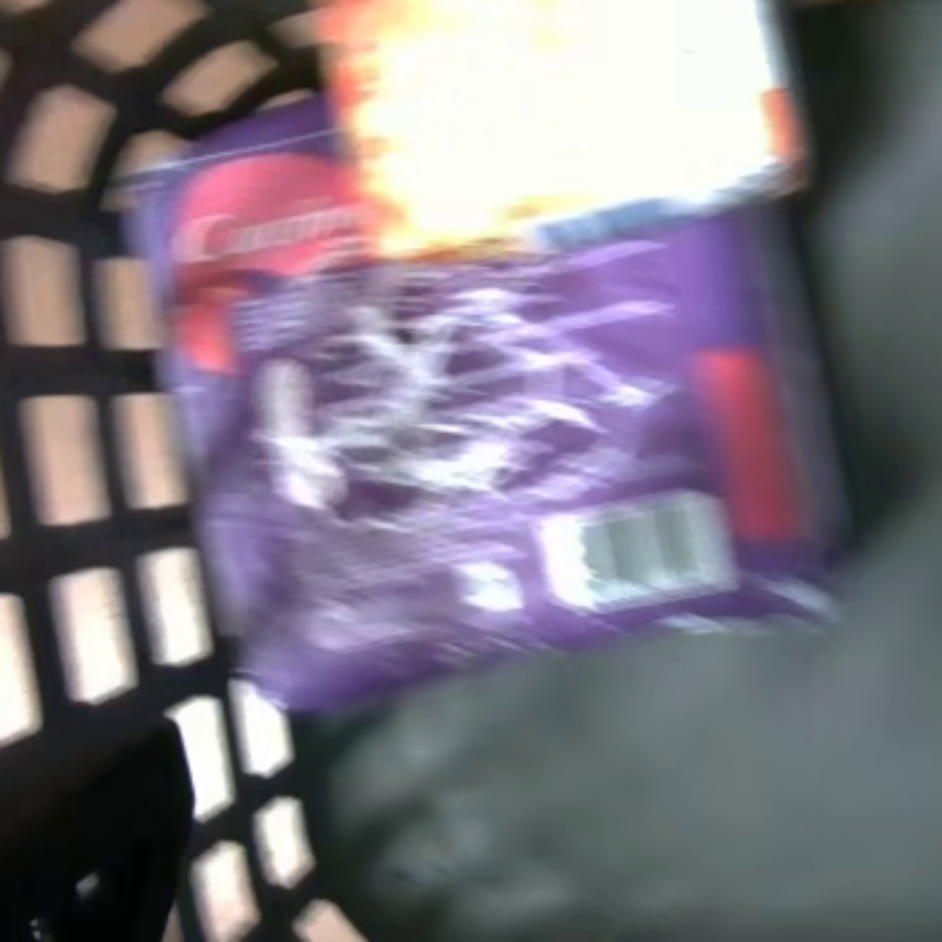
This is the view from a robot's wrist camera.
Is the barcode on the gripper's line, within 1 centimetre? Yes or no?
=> No
